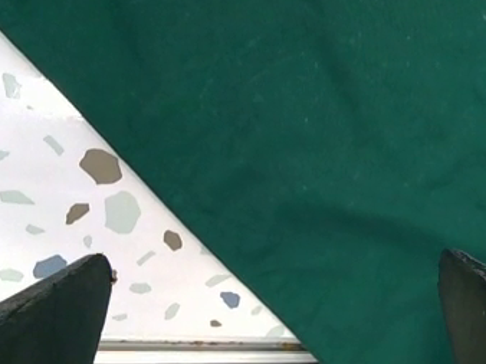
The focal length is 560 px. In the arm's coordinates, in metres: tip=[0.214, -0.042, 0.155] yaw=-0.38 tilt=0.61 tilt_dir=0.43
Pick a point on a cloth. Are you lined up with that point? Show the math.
Cloth: at (342, 117)
Spot straight below the gripper: (154, 105)
Gap right in the image ≈ 0.103 m
Gap up in the image ≈ -0.021 m
Image right, in the arm's axes = (cos(yaw), sin(yaw)) = (cos(-0.38), sin(-0.38)) = (0.929, -0.371)
Image up, in the arm's axes = (-sin(yaw), cos(yaw)) = (0.371, 0.929)
Move = gap right × image right + gap up × image up = 0.103 × (0.929, -0.371) + (-0.021) × (0.371, 0.929) = (0.088, -0.058) m
New position = tip + move = (0.214, -0.042) + (0.088, -0.058) = (0.302, -0.100) m
Length of the move = √(0.088² + (-0.058)²) = 0.105 m
Lined up (within 0.02 m)? 0.105 ≥ 0.02, so no
